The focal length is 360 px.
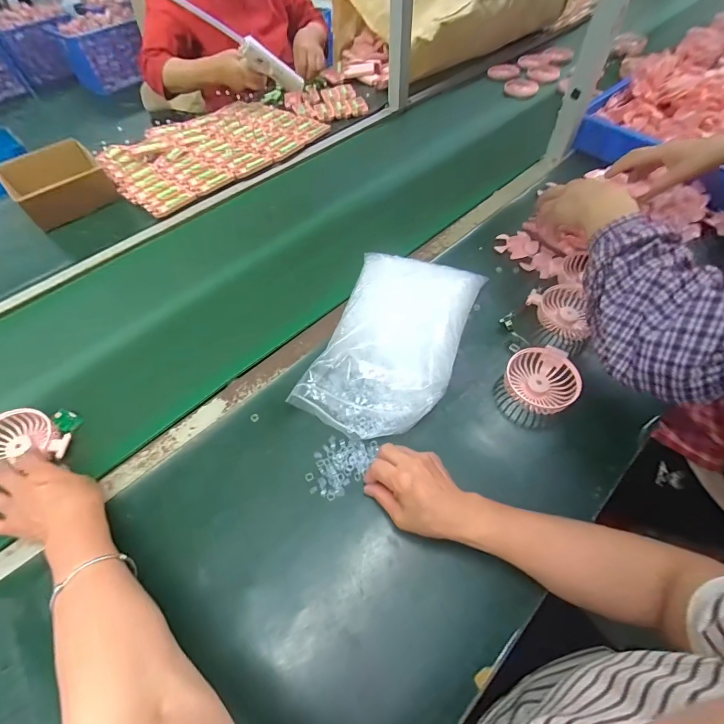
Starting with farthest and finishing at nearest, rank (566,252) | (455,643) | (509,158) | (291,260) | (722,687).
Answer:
1. (509,158)
2. (291,260)
3. (566,252)
4. (455,643)
5. (722,687)

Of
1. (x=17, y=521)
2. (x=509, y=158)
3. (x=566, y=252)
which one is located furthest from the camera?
(x=509, y=158)

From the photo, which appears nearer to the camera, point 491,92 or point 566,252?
point 566,252

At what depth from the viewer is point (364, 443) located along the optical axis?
1.472 ft

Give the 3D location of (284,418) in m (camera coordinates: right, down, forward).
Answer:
(-0.101, 0.073, 0.468)

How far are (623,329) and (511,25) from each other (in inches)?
52.86

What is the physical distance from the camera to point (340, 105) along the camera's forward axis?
3.307 feet

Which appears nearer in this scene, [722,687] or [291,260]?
[722,687]

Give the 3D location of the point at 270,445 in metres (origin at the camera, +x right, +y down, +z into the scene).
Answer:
(-0.116, 0.106, 0.456)

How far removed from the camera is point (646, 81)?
2.684 ft

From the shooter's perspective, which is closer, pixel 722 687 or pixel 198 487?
pixel 722 687

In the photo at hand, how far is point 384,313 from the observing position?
0.507 meters

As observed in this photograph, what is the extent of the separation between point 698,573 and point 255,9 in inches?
63.31

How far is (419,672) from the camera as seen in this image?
33.2 cm

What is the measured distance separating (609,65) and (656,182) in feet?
2.960

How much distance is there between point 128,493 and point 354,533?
268 millimetres

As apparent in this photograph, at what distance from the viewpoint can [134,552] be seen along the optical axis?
389 mm

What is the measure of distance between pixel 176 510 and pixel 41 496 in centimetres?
12.9

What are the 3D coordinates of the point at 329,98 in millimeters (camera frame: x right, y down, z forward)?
(-96, -770, 1049)

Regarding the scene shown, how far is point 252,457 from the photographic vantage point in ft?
1.480

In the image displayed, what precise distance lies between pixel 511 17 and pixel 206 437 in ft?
5.071

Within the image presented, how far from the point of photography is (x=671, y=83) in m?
0.838

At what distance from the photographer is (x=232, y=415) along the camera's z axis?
1.574ft
